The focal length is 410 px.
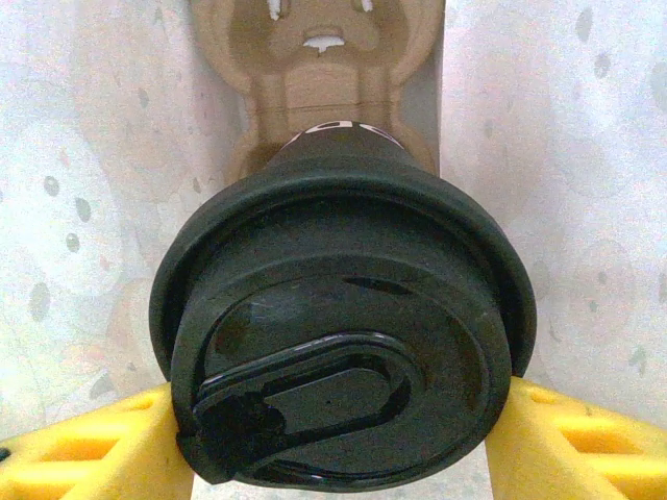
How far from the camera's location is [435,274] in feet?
0.237

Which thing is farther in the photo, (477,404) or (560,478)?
(477,404)

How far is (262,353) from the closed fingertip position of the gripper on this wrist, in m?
0.025

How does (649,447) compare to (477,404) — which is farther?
(477,404)

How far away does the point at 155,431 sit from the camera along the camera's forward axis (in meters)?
0.072

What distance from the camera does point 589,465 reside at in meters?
0.058

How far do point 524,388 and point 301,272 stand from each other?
0.175ft

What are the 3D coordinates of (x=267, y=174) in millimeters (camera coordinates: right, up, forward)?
(-13, 15, 81)

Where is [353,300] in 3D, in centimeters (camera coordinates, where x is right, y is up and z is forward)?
(0.3, -0.9, 7.5)

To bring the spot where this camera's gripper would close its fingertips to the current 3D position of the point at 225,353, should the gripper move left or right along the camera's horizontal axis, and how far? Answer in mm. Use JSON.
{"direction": "left", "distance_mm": 23}

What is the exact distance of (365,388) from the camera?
83 millimetres

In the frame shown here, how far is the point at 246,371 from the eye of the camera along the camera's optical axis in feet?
0.261

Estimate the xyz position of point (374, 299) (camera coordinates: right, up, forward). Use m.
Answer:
(0.007, -0.009, 0.075)

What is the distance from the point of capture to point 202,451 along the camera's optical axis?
0.281 feet

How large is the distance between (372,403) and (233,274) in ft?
0.131

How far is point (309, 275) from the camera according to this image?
0.072 m

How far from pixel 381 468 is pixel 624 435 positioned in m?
0.051

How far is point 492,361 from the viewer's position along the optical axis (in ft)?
0.264

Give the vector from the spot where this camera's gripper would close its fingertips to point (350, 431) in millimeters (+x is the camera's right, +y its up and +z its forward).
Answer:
(2, -4, -6)

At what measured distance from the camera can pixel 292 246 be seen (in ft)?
0.242

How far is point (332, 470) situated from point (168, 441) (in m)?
0.040

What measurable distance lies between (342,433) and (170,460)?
3.5 centimetres

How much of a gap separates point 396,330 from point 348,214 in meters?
0.024
